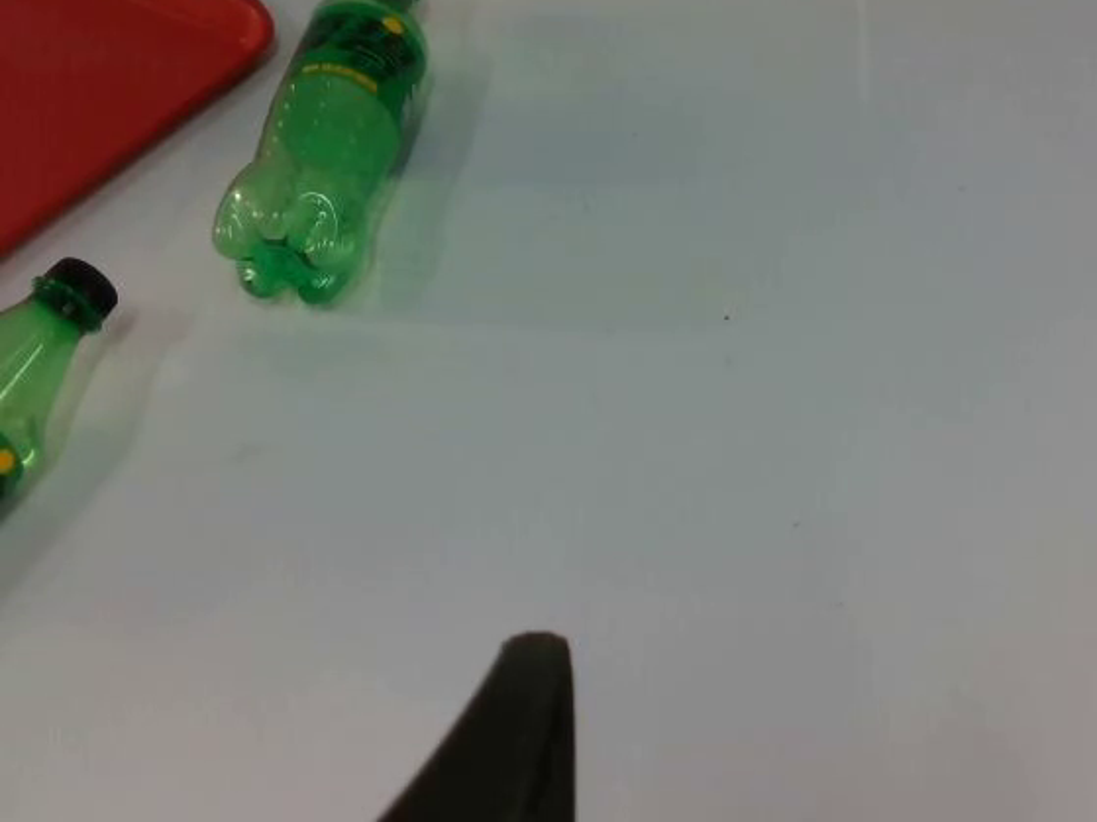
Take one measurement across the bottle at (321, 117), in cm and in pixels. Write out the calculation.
True size: about 6.0 cm
Edges: (276, 95), (399, 155)
Size in pixels = sqrt((399 - 276)^2 + (155 - 95)^2) = 137 px
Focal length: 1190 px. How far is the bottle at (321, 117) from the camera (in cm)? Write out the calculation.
Depth = focal length * true size / size in pixels = 1190 * 6.0 / 137 = 52.1 cm
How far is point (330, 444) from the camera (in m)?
0.484
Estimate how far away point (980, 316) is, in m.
0.525
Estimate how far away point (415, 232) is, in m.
0.566
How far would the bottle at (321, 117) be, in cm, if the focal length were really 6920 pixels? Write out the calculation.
Depth = focal length * true size / size in pixels = 6920 * 6.0 / 137 = 303.1 cm
